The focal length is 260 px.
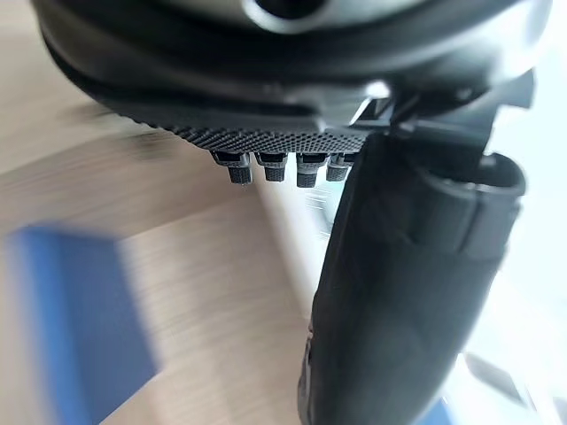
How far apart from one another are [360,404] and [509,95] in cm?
7.3

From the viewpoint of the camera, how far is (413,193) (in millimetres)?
50

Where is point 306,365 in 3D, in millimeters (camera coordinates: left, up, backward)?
(-3, -42, -79)

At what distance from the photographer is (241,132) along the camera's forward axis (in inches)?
2.83

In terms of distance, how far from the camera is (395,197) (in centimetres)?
5.2

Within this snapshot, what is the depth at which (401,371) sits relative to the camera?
6.0 centimetres

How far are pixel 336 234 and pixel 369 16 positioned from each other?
0.042m

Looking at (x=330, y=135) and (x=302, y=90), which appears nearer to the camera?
(x=302, y=90)

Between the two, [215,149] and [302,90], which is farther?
[215,149]

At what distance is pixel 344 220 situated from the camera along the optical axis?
0.062 meters

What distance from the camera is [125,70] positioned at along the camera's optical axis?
0.046 m

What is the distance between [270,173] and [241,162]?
0.143ft

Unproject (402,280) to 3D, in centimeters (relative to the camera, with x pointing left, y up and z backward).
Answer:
(-2.2, -1.1, -5.4)

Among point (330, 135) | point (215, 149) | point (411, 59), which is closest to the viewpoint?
point (411, 59)

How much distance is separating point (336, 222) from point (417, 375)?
0.130 feet

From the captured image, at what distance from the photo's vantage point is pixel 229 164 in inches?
5.05

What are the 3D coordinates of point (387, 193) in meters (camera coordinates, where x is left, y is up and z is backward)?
(-0.019, 0.006, -0.053)

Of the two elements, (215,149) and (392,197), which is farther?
(215,149)

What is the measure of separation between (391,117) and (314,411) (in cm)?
8.0

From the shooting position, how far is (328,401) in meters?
0.070

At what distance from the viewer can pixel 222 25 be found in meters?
0.040

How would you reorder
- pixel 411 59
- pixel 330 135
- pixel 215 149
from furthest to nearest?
pixel 215 149 → pixel 330 135 → pixel 411 59
